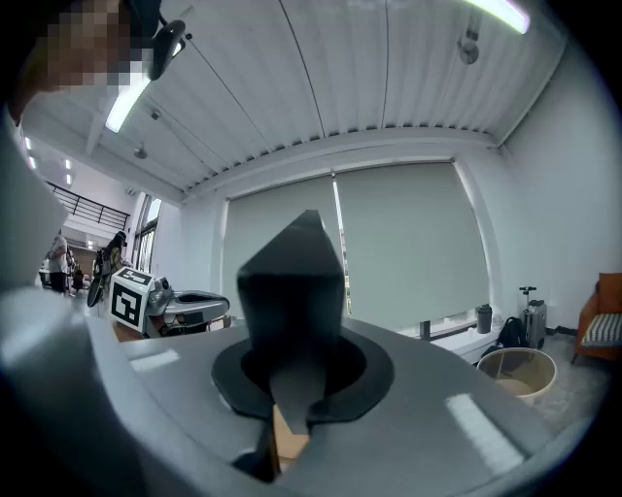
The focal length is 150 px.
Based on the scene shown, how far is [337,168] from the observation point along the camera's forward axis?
5.592ft

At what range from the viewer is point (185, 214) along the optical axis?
217.1cm

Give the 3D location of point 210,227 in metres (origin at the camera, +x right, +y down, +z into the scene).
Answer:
(-1.479, -0.222, 1.890)

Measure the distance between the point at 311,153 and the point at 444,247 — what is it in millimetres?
1865

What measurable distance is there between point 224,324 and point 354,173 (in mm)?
2473

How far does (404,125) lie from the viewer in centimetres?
132.6

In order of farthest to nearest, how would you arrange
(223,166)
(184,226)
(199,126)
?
1. (184,226)
2. (223,166)
3. (199,126)

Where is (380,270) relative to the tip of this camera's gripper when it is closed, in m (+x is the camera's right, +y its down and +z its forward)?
(0.725, 0.235, 1.321)

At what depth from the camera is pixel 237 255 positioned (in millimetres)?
1897

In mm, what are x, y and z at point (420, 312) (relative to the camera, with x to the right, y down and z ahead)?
(1122, 717, 1222)

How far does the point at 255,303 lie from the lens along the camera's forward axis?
0.188ft

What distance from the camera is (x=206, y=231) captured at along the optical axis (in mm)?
1898

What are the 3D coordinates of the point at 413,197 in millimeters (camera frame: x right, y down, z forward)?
(1192, -530, 1470)

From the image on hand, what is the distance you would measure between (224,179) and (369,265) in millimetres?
2304

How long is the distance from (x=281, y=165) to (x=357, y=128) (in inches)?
41.77

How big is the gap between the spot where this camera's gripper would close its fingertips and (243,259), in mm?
1983

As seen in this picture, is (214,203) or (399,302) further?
(214,203)

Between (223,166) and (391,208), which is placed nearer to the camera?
(391,208)

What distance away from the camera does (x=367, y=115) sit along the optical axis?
49.85 inches

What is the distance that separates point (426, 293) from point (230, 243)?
8.288 feet

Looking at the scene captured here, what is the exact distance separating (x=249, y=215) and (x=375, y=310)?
6.561 ft

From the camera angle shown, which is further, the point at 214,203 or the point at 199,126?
the point at 214,203

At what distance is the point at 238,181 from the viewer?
1964 mm

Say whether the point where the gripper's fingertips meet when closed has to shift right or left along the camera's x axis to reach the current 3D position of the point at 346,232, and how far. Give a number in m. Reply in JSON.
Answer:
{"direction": "right", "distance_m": 0.398}

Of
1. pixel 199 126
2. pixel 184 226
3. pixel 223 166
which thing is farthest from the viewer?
pixel 184 226

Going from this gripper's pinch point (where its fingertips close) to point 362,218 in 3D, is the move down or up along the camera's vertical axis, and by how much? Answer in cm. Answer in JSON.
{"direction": "up", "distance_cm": 32.3}

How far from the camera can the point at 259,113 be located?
3.924 ft
